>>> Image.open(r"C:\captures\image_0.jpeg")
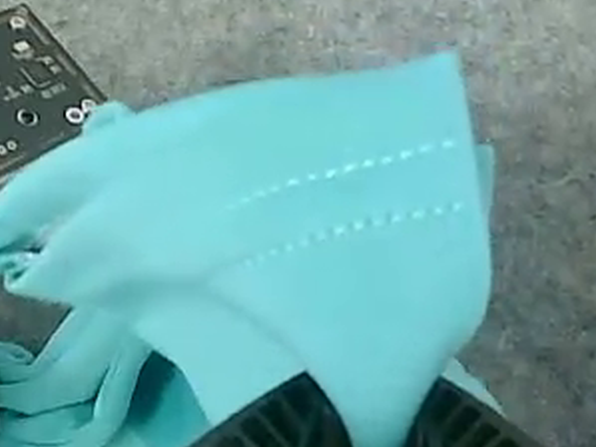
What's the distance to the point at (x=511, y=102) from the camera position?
~14.1 in.
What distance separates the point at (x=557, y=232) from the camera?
~13.6 in.
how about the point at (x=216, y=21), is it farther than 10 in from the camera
Yes.
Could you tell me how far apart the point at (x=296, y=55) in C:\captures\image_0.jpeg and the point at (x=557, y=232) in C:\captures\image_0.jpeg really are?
~4.9 in.
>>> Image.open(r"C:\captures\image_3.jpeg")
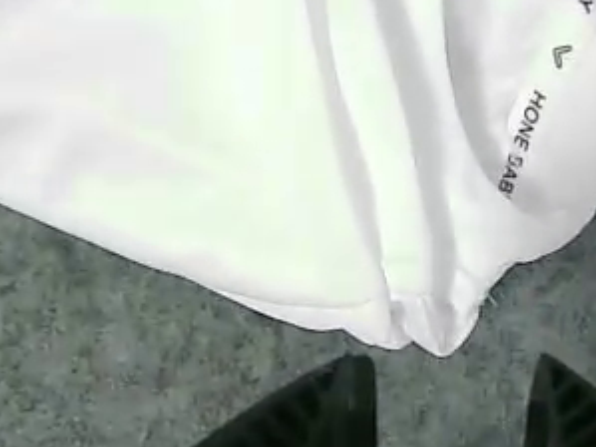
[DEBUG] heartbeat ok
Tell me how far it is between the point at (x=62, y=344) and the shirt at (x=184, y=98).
~2.7 in.
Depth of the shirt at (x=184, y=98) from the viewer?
~8.7 in.
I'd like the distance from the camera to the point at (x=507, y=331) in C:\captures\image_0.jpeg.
~13.3 in.
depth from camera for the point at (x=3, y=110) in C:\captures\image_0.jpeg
~8.7 in.
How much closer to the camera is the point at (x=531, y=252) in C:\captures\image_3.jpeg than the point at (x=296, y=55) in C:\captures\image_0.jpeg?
5.3 in.
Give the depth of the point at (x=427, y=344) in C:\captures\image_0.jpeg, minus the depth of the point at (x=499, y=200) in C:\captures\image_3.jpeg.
-3.8 in.
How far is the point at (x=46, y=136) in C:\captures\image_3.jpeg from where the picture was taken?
~8.8 in.
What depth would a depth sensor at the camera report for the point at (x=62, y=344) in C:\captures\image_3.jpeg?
~9.2 in.
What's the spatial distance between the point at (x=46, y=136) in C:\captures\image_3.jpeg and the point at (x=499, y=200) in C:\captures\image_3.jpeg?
~4.3 in.
